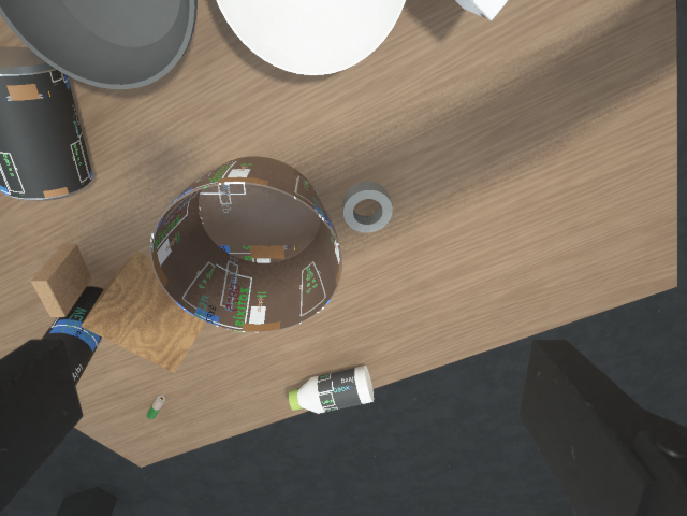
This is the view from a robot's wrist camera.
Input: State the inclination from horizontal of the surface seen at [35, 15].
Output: 69 deg
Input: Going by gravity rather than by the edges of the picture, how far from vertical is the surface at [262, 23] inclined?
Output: 43 deg
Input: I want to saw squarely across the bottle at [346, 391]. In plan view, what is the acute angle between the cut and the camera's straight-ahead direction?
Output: 16 deg
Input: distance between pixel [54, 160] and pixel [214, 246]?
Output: 0.171 metres
